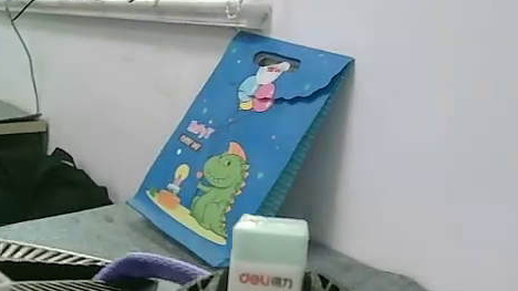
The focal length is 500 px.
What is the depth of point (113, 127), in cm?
98.2
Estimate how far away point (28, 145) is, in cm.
123.2
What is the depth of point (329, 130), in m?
0.580
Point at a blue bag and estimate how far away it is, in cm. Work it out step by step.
Position in the image: (232, 156)
Edges: (179, 242), (304, 46)
Size in pixels = √((304 - 179)² + (242 - 46)²) = 232 px
True size ≈ 26.7 cm
Distance from the camera = focal length · true size / size in pixels = 500 · 26.7 / 232 = 57.5 cm
